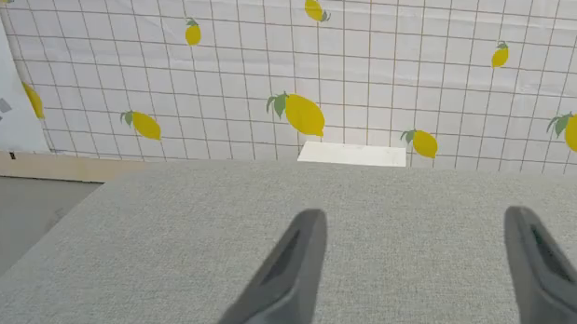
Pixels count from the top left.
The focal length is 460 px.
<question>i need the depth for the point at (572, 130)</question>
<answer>86.3 cm from the camera.</answer>
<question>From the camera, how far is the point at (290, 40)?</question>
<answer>Looks like 91.8 cm.</answer>
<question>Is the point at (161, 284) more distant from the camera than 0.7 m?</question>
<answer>no</answer>
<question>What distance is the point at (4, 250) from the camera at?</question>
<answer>103.6 cm or so.</answer>
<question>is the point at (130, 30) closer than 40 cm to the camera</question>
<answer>no</answer>
